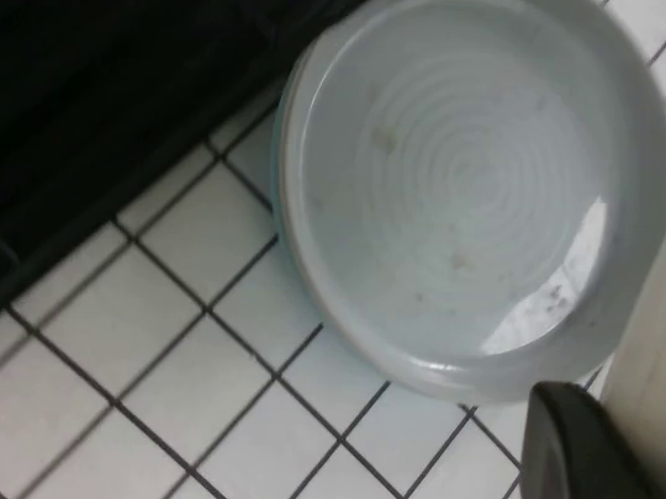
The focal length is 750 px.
### At what distance from the camera does pixel x=222, y=276 appear?
A) 12.3 inches
B) 27.0 inches
C) 5.6 inches
A

### Where along the depth axis is pixel x=444, y=15, counting from the camera?
A) 6.6 inches
B) 12.9 inches
C) 3.4 inches
D) 1.7 inches
B

### Tell me the depth offset from pixel x=554, y=487 to pixel x=185, y=213.
A) 35.9 inches
B) 4.0 inches
C) 8.3 inches
D) 17.3 inches
C

### Which one is deeper in the image, pixel x=59, y=431 or pixel x=357, y=375?
A) pixel x=59, y=431
B) pixel x=357, y=375
B

### Judge whether pixel x=601, y=176 lies more than 6 inches away from the camera.
A) No
B) Yes
B

### From pixel x=185, y=213, how far is pixel x=554, y=487?
A) 9.2 inches
B) 5.3 inches
A

